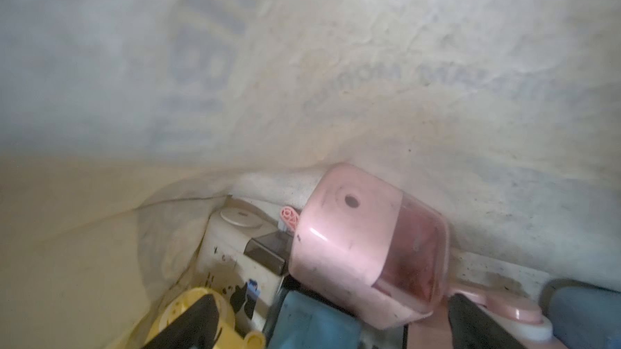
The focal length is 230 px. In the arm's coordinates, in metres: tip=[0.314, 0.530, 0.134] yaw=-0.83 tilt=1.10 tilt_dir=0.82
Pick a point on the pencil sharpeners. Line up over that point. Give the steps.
Pencil sharpeners: pixel (367, 252)
Where the gripper would land: (346, 322)
Gap right in the picture ≈ 0.015 m
Gap up in the picture ≈ 0.023 m
Picture right, in the arm's axes = (cos(yaw), sin(yaw)) = (cos(-0.83), sin(-0.83)) = (0.675, -0.738)
Picture up, in the arm's axes = (-sin(yaw), cos(yaw)) = (0.738, 0.675)
Move = gap right · picture right + gap up · picture up = 0.015 · (0.675, -0.738) + 0.023 · (0.738, 0.675) = (0.027, 0.004) m
New position = tip + move = (0.314, 0.530) + (0.027, 0.004) = (0.341, 0.534) m
Length of the move = √(0.027² + 0.004²) = 0.027 m
Lined up already (within 0.02 m)? 0.027 ≥ 0.02, so no
